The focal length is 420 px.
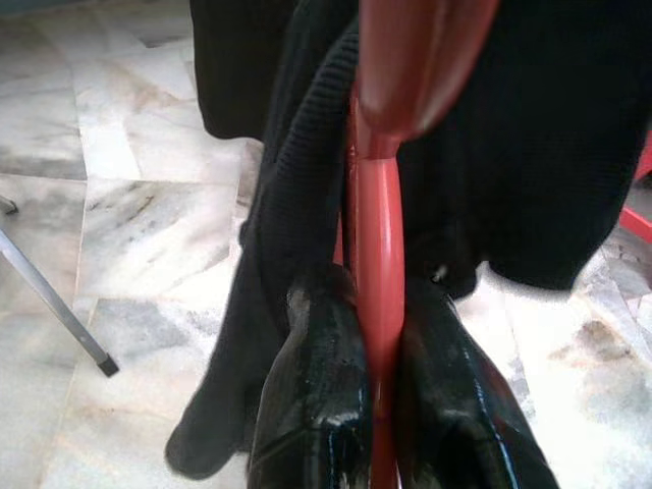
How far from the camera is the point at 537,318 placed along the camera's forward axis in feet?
3.078

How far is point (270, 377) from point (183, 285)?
85.1 centimetres

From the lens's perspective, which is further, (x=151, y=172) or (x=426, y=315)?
(x=151, y=172)

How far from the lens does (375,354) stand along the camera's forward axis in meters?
0.069

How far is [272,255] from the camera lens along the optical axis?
4.36 inches

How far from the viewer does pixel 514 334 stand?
90.8 cm

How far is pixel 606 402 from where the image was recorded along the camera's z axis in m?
0.846

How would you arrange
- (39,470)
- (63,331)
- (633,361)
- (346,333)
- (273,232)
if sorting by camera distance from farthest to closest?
(633,361)
(63,331)
(39,470)
(273,232)
(346,333)

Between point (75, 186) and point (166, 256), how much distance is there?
0.298m

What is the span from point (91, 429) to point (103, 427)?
19mm

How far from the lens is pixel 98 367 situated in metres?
0.747

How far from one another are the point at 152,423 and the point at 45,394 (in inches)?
7.60

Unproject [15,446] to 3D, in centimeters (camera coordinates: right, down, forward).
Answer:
(-50.9, 32.5, 66.4)

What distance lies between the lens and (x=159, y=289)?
849mm

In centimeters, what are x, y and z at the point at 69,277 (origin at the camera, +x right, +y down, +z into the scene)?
(-53.4, 6.6, 83.8)

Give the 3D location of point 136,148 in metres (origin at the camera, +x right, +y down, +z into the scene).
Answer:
(-0.500, -0.251, 1.052)

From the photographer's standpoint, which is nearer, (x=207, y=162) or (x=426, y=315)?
(x=426, y=315)

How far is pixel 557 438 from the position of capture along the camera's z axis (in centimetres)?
79.2

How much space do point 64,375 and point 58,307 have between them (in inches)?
5.61

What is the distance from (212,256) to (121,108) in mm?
556

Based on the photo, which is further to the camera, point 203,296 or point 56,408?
point 203,296

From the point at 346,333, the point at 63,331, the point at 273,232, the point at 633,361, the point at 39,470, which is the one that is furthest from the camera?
the point at 633,361

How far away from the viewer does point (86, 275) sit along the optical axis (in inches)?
33.28
